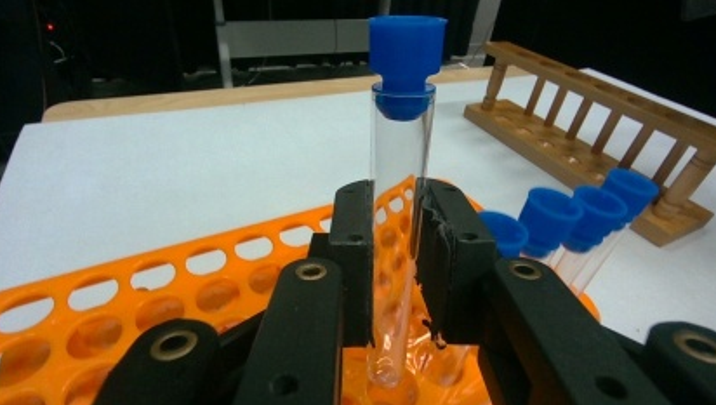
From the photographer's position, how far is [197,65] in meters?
2.03

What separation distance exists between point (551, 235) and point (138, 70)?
6.239 feet

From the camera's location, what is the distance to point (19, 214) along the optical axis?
0.26m

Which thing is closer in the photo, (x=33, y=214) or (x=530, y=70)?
(x=33, y=214)

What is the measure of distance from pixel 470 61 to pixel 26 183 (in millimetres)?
2880

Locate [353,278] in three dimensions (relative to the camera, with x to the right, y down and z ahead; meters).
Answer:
(-0.001, 0.016, 0.079)

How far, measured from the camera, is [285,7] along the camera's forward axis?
186.8 cm

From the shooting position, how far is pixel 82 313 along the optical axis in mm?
148

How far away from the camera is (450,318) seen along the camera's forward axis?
8.0cm

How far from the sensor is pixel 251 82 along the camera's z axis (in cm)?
199.8

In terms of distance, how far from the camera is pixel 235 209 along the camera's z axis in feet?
0.92

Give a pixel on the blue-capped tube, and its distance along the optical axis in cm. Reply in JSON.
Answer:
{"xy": [400, 165], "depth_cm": 7.9}

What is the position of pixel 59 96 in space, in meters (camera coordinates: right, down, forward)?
(-0.968, -0.345, 1.219)

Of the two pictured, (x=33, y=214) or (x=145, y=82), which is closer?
(x=33, y=214)

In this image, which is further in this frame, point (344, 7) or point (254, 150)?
point (344, 7)

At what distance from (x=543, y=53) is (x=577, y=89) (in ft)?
3.75

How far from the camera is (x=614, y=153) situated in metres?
0.41

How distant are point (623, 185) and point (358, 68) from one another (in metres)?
2.33
